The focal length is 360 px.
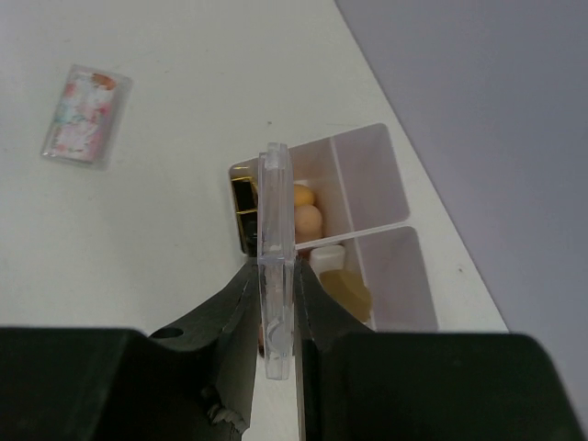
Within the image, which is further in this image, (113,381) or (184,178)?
(184,178)

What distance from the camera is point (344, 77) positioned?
48.7 cm

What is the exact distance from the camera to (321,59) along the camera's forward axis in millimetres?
487

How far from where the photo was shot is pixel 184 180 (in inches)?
16.42

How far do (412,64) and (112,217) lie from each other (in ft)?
1.275

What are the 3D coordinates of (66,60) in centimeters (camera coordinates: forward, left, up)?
(42.3, 27.1, 19.7)

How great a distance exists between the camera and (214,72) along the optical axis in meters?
0.454

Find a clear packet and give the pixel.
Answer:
[276,207]

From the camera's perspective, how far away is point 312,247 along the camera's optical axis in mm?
328

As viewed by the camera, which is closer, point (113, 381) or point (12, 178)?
point (113, 381)

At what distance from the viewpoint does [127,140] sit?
1.362ft

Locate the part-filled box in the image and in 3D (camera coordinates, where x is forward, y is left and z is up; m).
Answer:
(372, 179), at (0.353, -0.077, 0.045)

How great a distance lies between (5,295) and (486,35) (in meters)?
0.529

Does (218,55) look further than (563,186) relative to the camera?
Yes

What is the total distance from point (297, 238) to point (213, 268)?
104mm

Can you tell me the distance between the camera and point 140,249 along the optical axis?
1.285 ft

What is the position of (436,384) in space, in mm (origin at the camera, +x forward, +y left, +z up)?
(31, -12, -14)

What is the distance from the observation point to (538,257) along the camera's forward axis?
372 millimetres

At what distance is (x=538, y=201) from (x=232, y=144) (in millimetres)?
334
